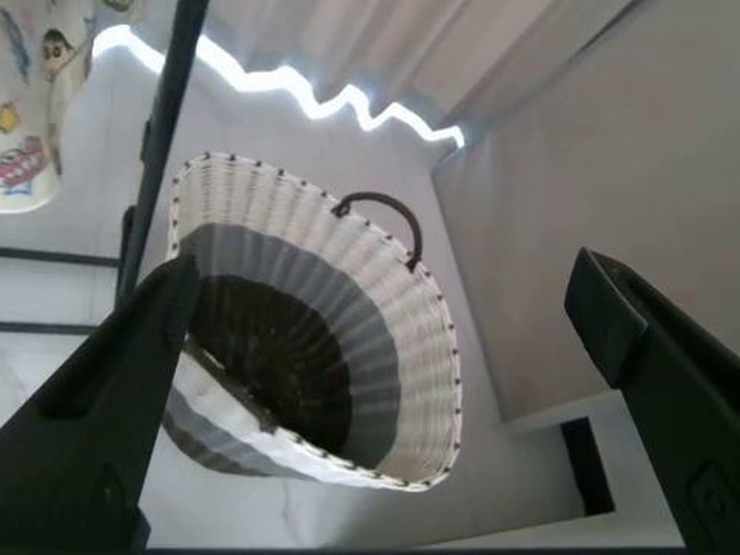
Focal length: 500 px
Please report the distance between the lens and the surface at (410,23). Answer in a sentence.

Relative to the camera, the surface at (410,23) sits at a depth of 1.20 metres.

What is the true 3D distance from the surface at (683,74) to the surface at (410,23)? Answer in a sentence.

The surface at (683,74) and the surface at (410,23) sit about 0.61 metres from each other.

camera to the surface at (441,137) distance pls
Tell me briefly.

The surface at (441,137) is at a depth of 1.59 metres.

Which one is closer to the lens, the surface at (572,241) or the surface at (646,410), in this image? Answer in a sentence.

The nearer to the camera, of the surface at (572,241) and the surface at (646,410), is the surface at (646,410).

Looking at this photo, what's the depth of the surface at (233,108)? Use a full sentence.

The distance between the camera and the surface at (233,108) comes out to 1.24 metres.

